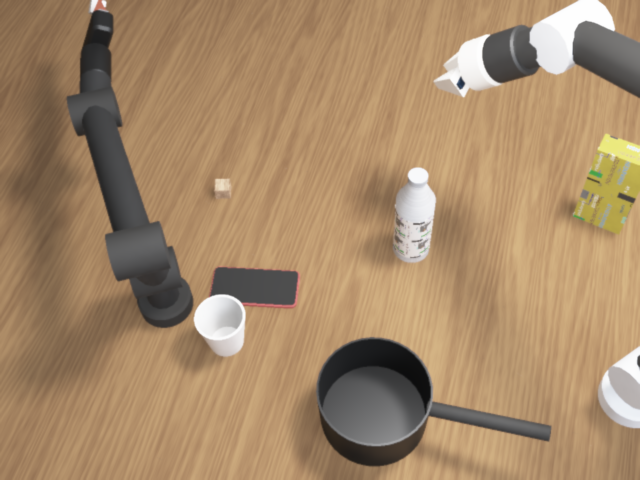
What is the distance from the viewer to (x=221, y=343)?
127.4cm

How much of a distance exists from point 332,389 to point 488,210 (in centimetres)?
44.6

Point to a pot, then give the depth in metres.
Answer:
(390, 403), 1.273 metres

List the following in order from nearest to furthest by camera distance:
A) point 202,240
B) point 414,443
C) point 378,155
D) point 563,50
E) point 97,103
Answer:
point 563,50
point 414,443
point 97,103
point 202,240
point 378,155

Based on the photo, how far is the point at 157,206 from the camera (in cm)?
150.9

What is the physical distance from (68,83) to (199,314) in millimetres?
685

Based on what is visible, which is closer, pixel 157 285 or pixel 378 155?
pixel 157 285

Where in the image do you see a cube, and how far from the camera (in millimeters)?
[222, 188], 1493 millimeters

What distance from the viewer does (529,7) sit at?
1773 millimetres

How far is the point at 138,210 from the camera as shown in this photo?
1.163 meters

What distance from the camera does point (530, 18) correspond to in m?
1.754

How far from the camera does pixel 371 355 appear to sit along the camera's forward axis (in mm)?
1279

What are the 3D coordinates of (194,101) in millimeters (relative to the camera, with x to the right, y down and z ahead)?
(-254, -280, 1654)

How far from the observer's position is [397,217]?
134.1cm

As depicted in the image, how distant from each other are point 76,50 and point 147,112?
255 mm

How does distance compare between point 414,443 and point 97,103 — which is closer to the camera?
point 414,443

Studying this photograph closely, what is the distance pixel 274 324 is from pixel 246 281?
94mm

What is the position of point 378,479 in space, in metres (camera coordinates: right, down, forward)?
(0.087, 0.355, 1.211)

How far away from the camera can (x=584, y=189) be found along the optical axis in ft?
4.574
